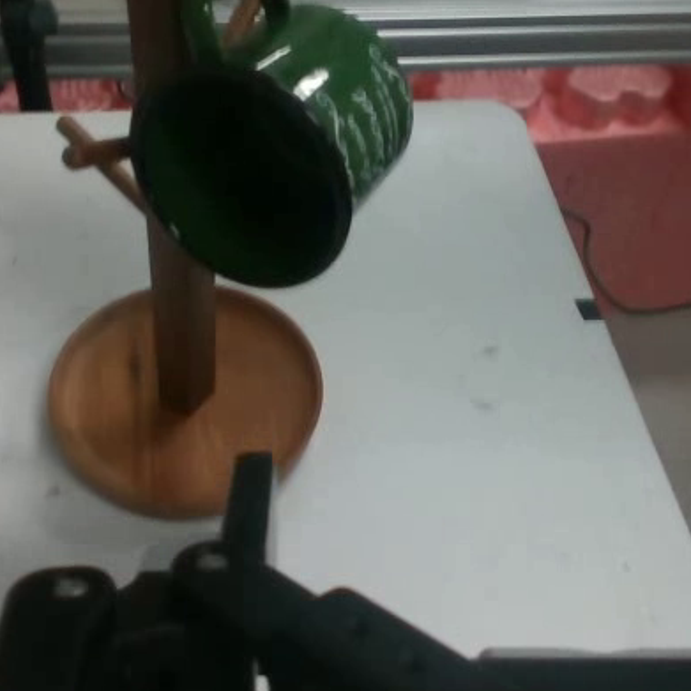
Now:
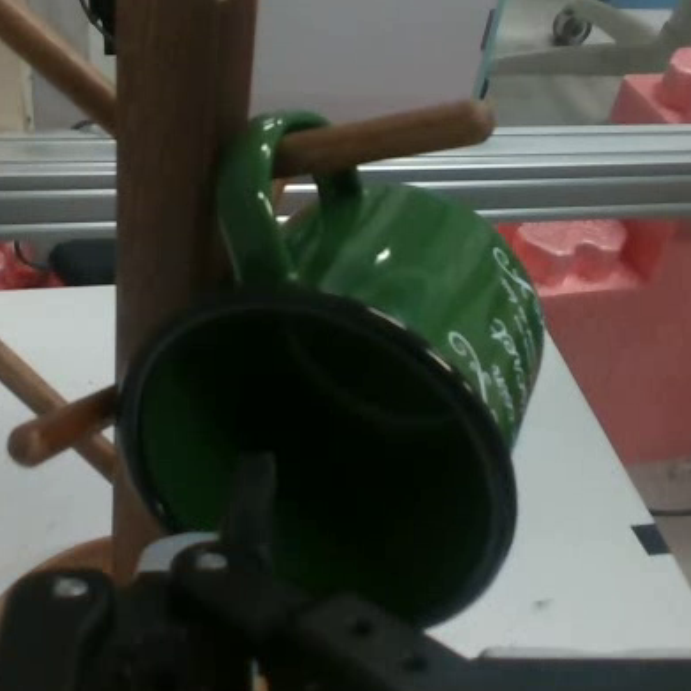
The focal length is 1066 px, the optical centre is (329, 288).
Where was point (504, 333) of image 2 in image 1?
[364, 98]
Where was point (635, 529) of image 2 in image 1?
[577, 302]
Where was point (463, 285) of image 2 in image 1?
[338, 67]
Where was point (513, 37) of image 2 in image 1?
out of view
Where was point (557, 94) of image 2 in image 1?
out of view
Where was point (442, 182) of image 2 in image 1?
[481, 30]
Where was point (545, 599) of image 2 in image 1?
[493, 347]
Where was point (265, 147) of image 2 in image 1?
out of view
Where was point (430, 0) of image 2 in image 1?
out of view
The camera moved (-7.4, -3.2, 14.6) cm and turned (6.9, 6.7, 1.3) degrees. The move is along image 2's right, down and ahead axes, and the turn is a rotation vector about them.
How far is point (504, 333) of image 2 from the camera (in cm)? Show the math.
Same point in image 1: (364, 98)
Lens distortion: small
Corrected for the turn = (364, 98) rotated by (-6.9, -6.7, -1.3) degrees = (237, 229)
Parallax in x = 237 - 504 = -267 px
Pixels from centre = 237 - 329 = -92 px
Depth = (focal length * move right - pixels from centre * move ahead) / parallax = (1066 * (-7.4) - (-92) * 14.6) / (-267) = (-7888.4 - (-1343.2)) / (-267) = -6545.2 / (-267) = 24.5 cm
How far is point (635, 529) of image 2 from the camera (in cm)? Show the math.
Same point in image 1: (577, 302)
Lens distortion: small
Corrected for the turn = (577, 302) rotated by (-6.9, -6.7, -1.3) degrees = (452, 426)
Parallax in x = 452 - 635 = -183 px
Pixels from centre = 452 - 329 = 123 px
Depth = (focal length * move right - pixels from centre * move ahead) / parallax = (1066 * (-7.4) - 123 * 14.6) / (-183) = (-7888.4 - 1795.8) / (-183) = -9684.2 / (-183) = 52.9 cm
